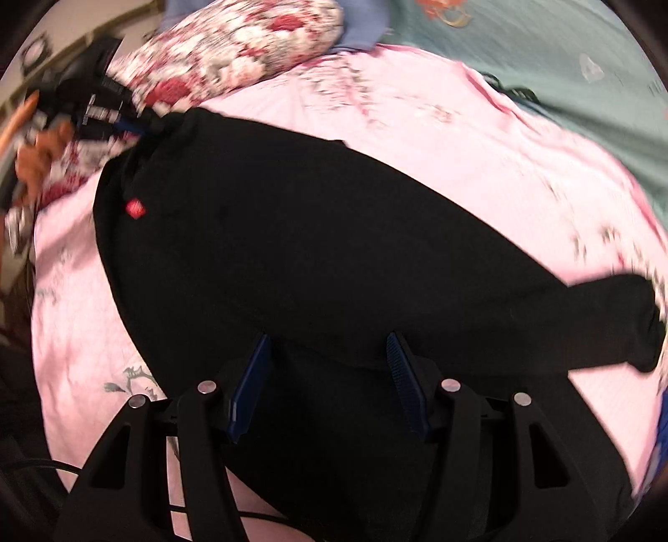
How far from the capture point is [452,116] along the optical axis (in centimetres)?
27.5

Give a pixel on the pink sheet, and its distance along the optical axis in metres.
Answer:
(418, 138), 0.251 metres

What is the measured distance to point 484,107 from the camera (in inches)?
11.47

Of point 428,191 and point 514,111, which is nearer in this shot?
point 428,191

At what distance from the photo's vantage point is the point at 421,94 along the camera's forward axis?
309 mm

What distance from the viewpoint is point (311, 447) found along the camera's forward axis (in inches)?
4.21

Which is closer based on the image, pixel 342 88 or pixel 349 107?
pixel 349 107

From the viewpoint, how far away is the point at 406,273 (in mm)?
149

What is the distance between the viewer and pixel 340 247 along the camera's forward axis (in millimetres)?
159

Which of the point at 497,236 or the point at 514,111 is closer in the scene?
the point at 497,236

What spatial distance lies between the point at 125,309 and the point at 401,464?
199 millimetres

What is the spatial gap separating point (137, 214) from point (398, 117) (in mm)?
315

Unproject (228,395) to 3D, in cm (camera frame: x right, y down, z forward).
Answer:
(-3.3, 4.0, 7.2)

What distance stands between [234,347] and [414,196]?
158 millimetres

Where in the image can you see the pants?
(334, 250)

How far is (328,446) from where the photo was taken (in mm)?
107

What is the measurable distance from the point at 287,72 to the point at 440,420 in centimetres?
55.3

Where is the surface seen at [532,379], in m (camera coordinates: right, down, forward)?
(0.126, 0.067, 0.113)

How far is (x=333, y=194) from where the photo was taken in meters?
0.180
